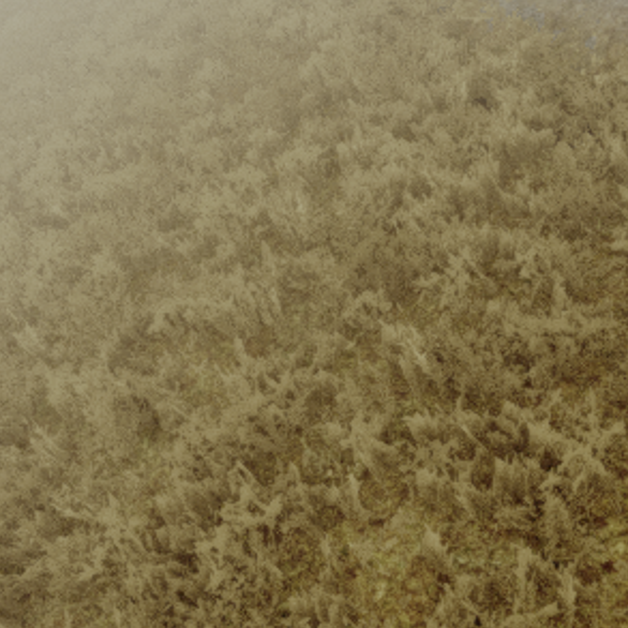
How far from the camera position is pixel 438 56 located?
260 inches

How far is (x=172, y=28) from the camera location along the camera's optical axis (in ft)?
30.4

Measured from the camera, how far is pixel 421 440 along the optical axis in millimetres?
4348

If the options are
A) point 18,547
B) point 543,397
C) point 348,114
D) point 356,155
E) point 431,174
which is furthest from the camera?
point 348,114

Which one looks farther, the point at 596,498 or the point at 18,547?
the point at 18,547

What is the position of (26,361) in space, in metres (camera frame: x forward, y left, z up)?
(5.98, 2.51, -0.38)

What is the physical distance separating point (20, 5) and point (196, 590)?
11.9m

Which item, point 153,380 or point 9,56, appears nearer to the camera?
point 153,380

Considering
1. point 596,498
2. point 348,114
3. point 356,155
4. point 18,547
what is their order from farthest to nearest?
point 348,114, point 356,155, point 18,547, point 596,498

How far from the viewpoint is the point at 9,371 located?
19.0 feet

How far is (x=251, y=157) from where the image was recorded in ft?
22.0

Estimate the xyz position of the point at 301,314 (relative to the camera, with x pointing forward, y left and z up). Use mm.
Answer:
(5378, 110, 27)

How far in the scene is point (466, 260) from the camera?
5.10m

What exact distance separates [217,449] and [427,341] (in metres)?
1.59

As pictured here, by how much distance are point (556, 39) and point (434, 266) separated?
275 centimetres

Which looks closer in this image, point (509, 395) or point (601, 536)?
point (601, 536)

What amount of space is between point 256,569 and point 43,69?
8.65 metres

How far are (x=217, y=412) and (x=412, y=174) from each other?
2501 millimetres

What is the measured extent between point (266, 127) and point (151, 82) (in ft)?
7.53

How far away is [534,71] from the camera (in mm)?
6019

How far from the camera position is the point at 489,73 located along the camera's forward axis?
635 centimetres

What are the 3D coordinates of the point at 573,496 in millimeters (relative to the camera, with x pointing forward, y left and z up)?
(3833, -1371, -942)

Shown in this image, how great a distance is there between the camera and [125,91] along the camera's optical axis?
846 centimetres
